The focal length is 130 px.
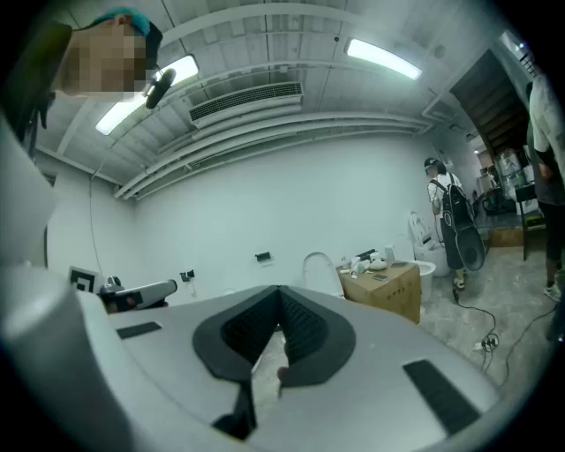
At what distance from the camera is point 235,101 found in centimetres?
108.6

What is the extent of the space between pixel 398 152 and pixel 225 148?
3048 millimetres

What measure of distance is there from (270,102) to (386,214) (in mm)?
2198

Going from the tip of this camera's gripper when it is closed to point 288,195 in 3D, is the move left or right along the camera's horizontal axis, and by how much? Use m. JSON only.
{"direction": "right", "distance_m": 0.100}

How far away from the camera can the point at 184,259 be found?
164.6 cm

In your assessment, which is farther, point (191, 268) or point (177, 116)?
point (191, 268)

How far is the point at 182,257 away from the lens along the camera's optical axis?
1.650m

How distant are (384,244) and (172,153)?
319.7 cm

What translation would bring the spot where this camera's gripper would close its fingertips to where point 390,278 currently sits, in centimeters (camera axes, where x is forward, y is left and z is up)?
(75.9, -90.6, -41.7)

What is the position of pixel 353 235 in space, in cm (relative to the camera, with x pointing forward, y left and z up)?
(169.0, -99.0, -19.0)

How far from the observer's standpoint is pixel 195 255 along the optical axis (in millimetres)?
1656

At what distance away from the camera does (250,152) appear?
5.908ft

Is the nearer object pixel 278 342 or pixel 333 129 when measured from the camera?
pixel 278 342

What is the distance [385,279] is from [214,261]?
6.284ft

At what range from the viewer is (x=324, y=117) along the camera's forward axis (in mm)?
1441

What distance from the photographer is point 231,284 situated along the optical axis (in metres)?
1.613

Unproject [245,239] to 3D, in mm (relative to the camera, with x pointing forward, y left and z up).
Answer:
(1688, 460, -237)

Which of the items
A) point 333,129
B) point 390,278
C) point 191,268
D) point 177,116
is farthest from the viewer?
point 333,129

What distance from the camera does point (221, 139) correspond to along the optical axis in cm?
137.7

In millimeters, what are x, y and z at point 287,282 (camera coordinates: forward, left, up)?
(1618, -77, -791)

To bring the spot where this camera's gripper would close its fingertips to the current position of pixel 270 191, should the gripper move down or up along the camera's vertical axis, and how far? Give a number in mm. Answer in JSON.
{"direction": "up", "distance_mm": 464}

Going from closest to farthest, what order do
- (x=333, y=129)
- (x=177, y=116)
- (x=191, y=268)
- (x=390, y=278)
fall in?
1. (x=390, y=278)
2. (x=177, y=116)
3. (x=191, y=268)
4. (x=333, y=129)

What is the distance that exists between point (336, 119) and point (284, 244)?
193.8 cm

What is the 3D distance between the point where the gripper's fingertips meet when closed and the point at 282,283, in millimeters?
1685

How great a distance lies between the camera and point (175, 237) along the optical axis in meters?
1.685

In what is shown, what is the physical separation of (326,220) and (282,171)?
90.0 centimetres

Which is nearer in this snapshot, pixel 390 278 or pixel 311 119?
pixel 390 278
